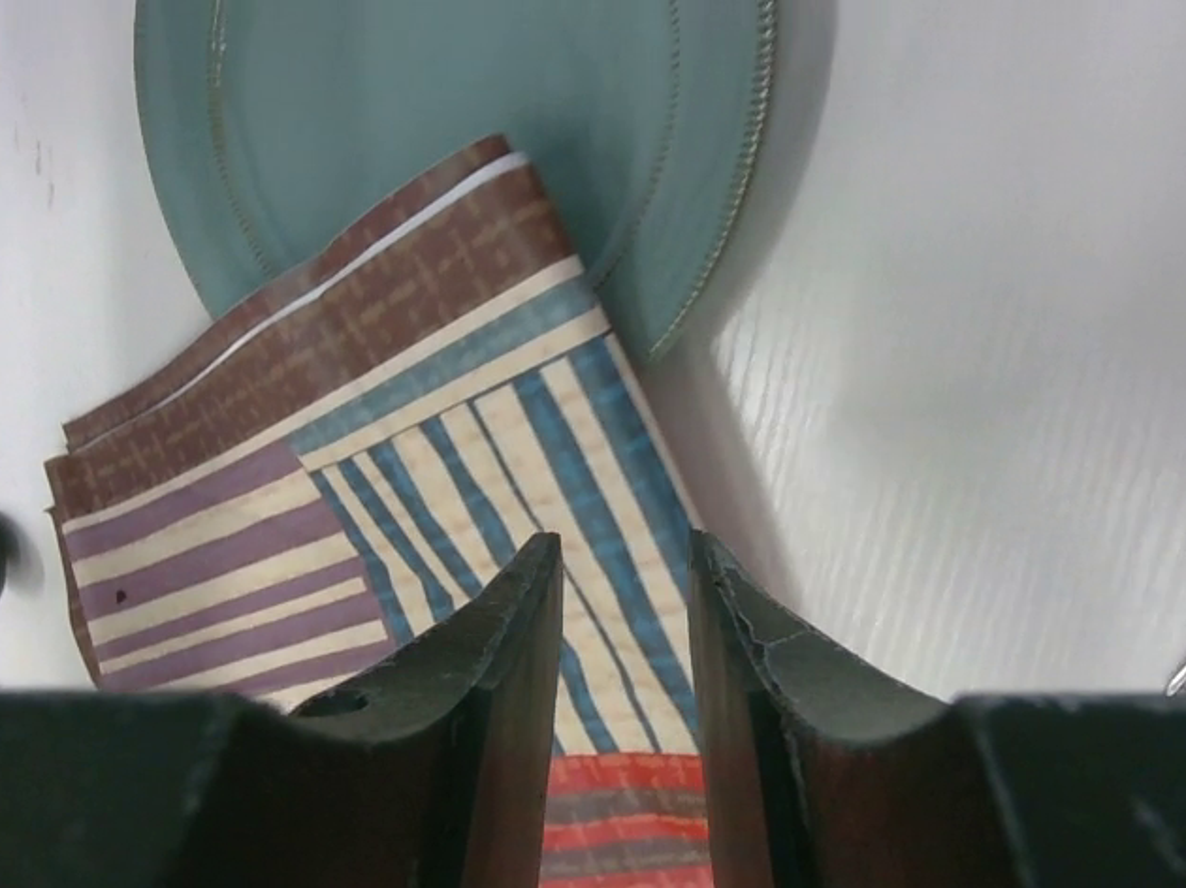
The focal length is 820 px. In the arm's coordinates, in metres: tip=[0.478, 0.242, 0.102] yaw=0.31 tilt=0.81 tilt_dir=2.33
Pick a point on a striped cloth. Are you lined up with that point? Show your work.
Striped cloth: at (398, 422)
Spot straight below the gripper: (755, 463)
Error right in the picture ≈ -0.104 m
Error up in the picture ≈ 0.008 m
Picture right, in the arm's axes = (cos(yaw), sin(yaw)) = (cos(0.31), sin(0.31)) = (0.952, 0.305)
Picture up, in the arm's axes = (-sin(yaw), cos(yaw)) = (-0.305, 0.952)
Move = error right × picture right + error up × picture up = -0.104 × (0.952, 0.305) + 0.008 × (-0.305, 0.952) = (-0.101, -0.024) m
New position = tip + move = (0.478, 0.242) + (-0.101, -0.024) = (0.377, 0.218) m
Length of the move = √((-0.101)² + (-0.024)²) = 0.104 m
Lined up (within 0.02 m)? 0.104 ≥ 0.02, so no
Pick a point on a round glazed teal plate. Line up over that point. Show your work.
Round glazed teal plate: at (309, 98)
Spot straight below the gripper: (755, 463)
Error right in the picture ≈ -0.149 m
Error up in the picture ≈ 0.110 m
Picture right, in the arm's axes = (cos(yaw), sin(yaw)) = (cos(0.31), sin(0.31)) = (0.952, 0.305)
Picture up, in the arm's axes = (-sin(yaw), cos(yaw)) = (-0.305, 0.952)
Move = error right × picture right + error up × picture up = -0.149 × (0.952, 0.305) + 0.110 × (-0.305, 0.952) = (-0.175, 0.059) m
New position = tip + move = (0.478, 0.242) + (-0.175, 0.059) = (0.303, 0.301) m
Length of the move = √((-0.175)² + 0.059²) = 0.185 m
Lined up to begin with (within 0.02 m)? 0.185 ≥ 0.02, so no
